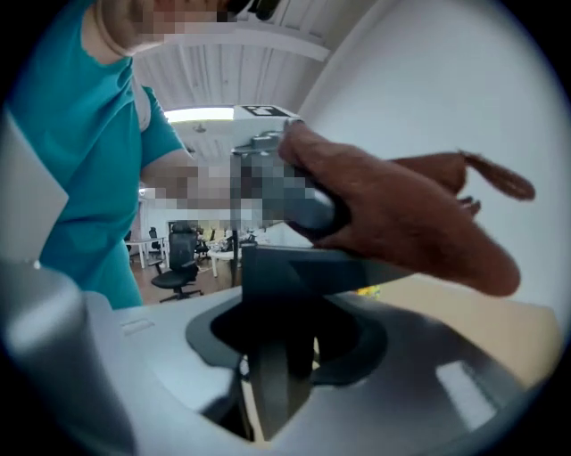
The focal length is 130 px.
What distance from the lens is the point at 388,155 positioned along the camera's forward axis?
0.639 m

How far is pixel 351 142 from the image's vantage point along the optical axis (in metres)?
0.912

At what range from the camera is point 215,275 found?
2635 millimetres

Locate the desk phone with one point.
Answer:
[303, 266]

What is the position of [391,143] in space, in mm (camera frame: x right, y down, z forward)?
(613, -468, 603)

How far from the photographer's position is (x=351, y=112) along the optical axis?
0.827 metres

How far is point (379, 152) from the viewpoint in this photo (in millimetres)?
695

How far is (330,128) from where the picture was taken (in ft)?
3.677

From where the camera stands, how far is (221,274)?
2739mm

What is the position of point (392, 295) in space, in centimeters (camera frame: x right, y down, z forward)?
(44.6, 30.6, 44.3)

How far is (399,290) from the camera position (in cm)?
46.1
